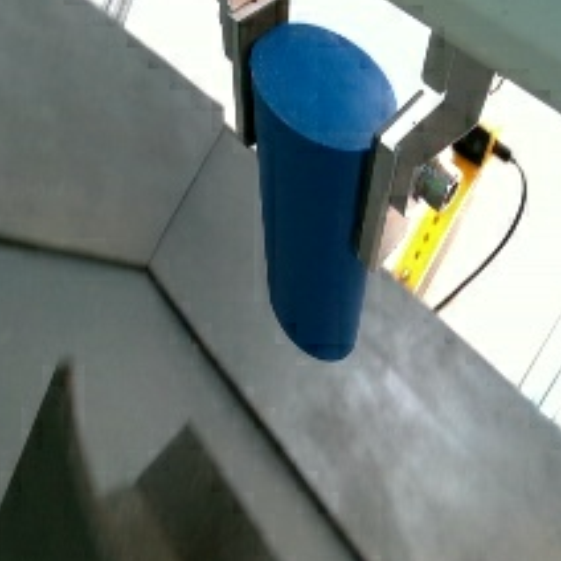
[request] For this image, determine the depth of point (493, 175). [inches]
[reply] Roughly 20.5 in.
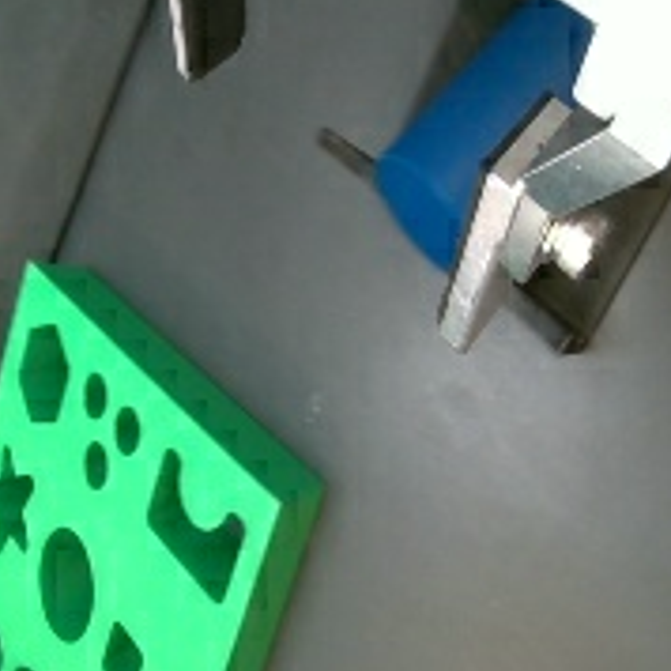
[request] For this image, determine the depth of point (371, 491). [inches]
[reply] Roughly 12.9 in.
